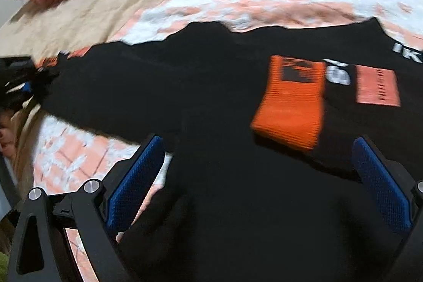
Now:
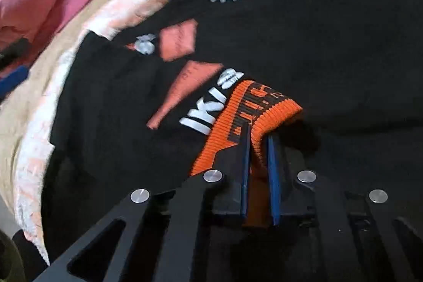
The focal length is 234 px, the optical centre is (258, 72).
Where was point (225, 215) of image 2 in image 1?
on the gripper
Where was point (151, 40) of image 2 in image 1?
[344, 70]
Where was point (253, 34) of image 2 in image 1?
out of view
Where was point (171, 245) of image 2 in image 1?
on the gripper
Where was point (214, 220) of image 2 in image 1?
on the gripper
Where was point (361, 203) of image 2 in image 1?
on the gripper
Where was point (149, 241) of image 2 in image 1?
on the gripper
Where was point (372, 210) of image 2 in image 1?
on the gripper
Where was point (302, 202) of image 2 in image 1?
on the gripper
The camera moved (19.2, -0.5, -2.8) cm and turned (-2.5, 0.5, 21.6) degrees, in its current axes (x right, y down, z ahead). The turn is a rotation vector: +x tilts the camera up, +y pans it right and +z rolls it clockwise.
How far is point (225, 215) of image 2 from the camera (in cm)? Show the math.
Same point in image 1: it moves with the camera, so can't triangulate
Depth by eye ≈ 6.2 cm
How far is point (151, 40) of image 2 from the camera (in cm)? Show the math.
Same point in image 1: (344, 70)
Lens distortion: too large to triangulate
Depth by eye ≈ 24.1 cm
